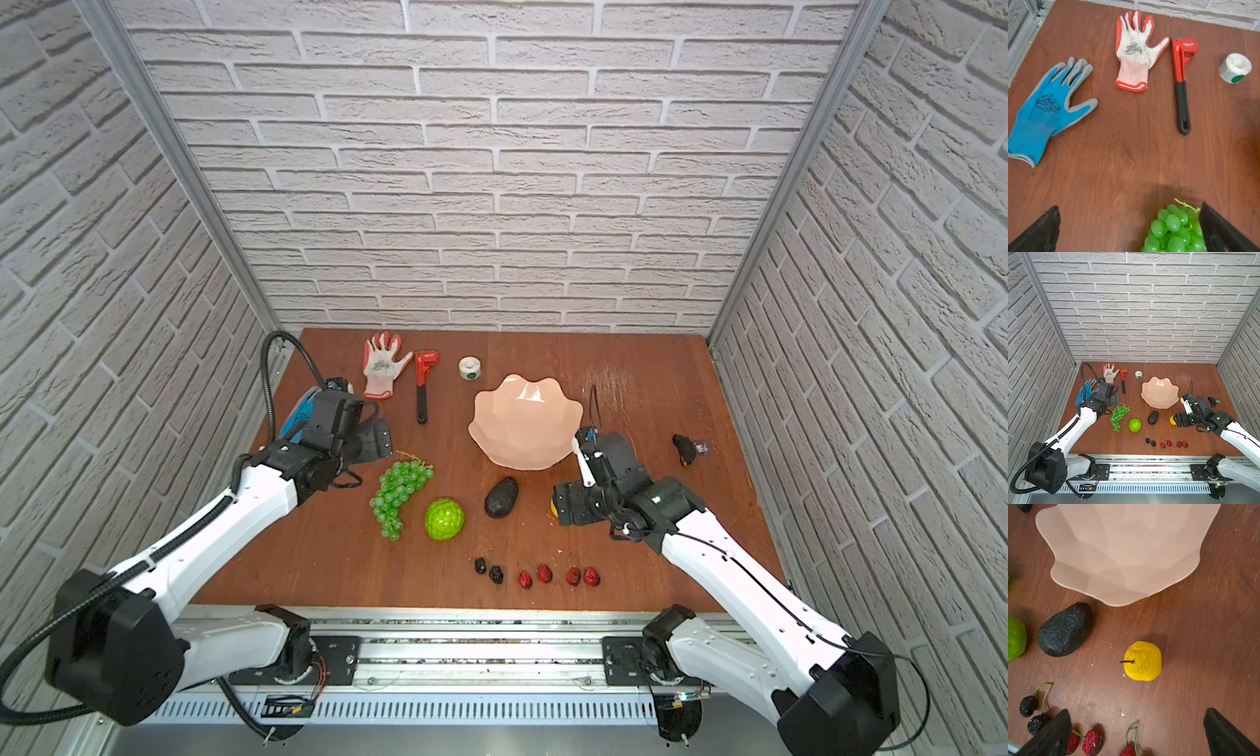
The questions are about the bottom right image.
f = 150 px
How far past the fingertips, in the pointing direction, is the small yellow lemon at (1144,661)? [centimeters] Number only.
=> 8.8
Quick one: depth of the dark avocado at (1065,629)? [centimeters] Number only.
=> 20.7
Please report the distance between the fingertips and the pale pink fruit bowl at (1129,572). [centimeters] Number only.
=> 21.1
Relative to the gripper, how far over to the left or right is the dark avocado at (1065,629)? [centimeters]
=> left by 9.9
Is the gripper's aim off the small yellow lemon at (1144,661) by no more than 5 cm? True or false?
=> true
